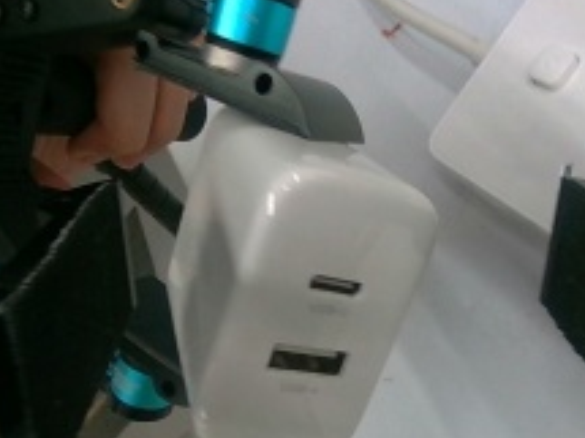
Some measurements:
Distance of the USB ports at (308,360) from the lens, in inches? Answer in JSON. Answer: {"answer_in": 4.0}
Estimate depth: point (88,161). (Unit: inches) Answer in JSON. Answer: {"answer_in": 7.1}
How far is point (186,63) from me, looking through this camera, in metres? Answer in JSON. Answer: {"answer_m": 0.108}
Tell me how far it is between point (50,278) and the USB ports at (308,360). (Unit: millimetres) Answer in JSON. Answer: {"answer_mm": 44}
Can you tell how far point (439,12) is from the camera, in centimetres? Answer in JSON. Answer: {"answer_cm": 27.4}
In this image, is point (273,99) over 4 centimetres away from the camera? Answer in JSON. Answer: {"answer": true}
